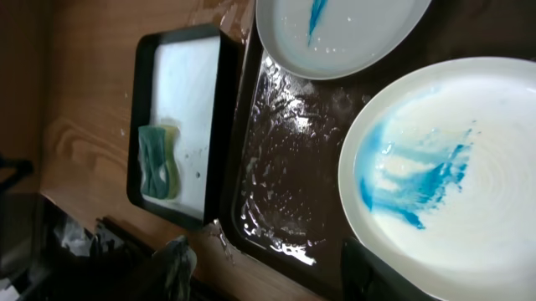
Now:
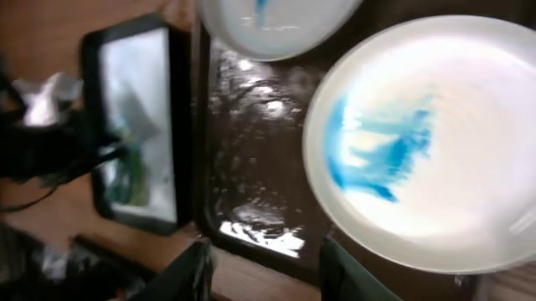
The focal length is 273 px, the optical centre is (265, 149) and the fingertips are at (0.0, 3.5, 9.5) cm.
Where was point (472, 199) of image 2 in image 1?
[504, 238]
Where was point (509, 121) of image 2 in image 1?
out of view
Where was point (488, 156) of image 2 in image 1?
[525, 197]
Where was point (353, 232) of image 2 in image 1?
[375, 251]
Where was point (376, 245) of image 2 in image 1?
[399, 267]
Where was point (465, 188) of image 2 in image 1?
[497, 226]
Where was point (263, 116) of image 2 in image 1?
[300, 130]
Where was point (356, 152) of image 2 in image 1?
[389, 176]
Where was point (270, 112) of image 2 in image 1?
[308, 127]
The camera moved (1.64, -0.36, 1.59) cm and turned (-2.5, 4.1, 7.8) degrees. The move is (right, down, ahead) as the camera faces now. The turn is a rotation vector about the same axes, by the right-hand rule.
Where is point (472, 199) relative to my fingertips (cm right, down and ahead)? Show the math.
Same point in image 1: (504, 238)
Lens distortion: small
Corrected for the turn = (504, 238) rotated by (2.5, -4.1, -7.8) degrees = (478, 191)
Parallax in y = 191 - 199 = -8 px, too small to triangulate
Depth by eye ≈ 20.8 cm
Right of the camera ≈ 16.0 cm
Down from the camera ≈ 3.9 cm
Offset = (right, down, depth) - fingertips = (16.0, 3.9, 20.8) - (0.0, 3.5, 9.5) = (16.0, 0.4, 11.3) cm
Between the fingers? no
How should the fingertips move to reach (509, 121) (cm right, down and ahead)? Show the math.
Same point in image 1: out of view, so can't triangulate
Depth by eye ≈ 19.3 cm
Right of the camera ≈ 17.5 cm
Down from the camera ≈ -2.0 cm
Offset = (right, down, depth) - fingertips = (17.5, -2.0, 19.3) - (0.0, 3.5, 9.5) = (17.5, -5.5, 9.8) cm
Between the fingers? no
